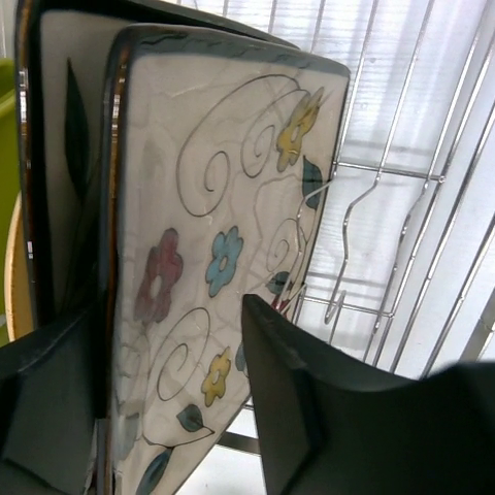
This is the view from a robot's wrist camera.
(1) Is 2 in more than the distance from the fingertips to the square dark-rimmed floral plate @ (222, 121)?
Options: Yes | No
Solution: No
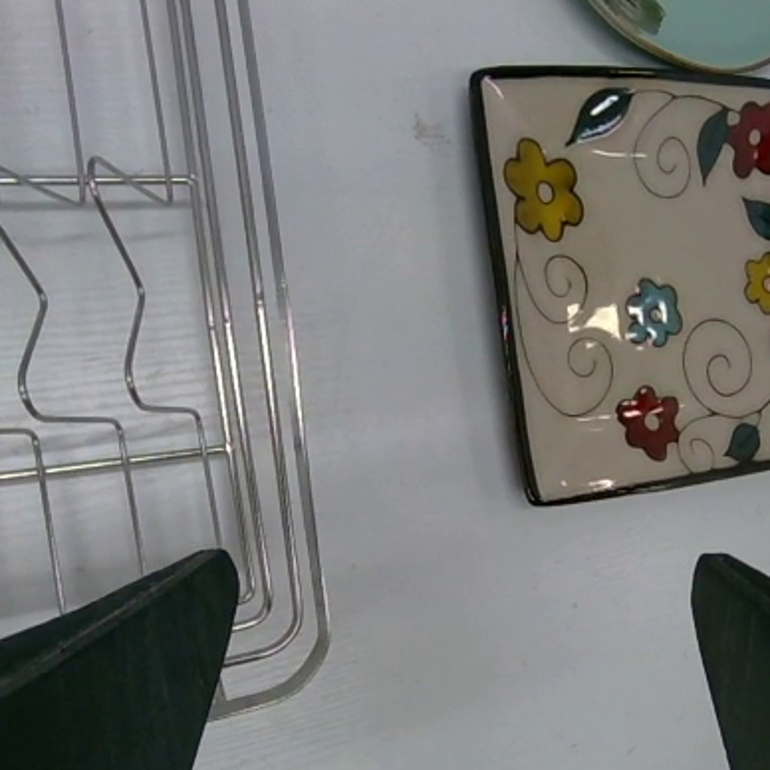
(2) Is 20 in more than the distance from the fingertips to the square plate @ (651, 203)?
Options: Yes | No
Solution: Yes
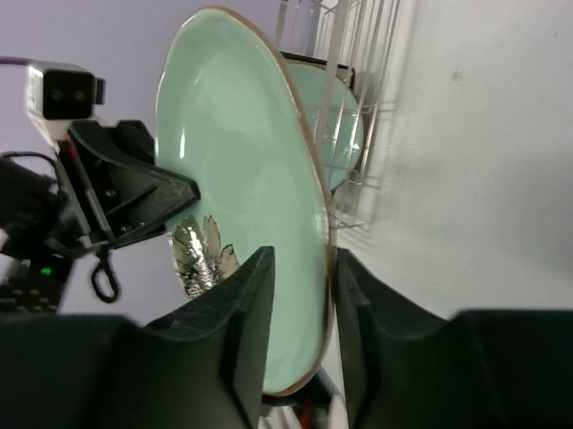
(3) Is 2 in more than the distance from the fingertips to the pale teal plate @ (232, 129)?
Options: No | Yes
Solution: No
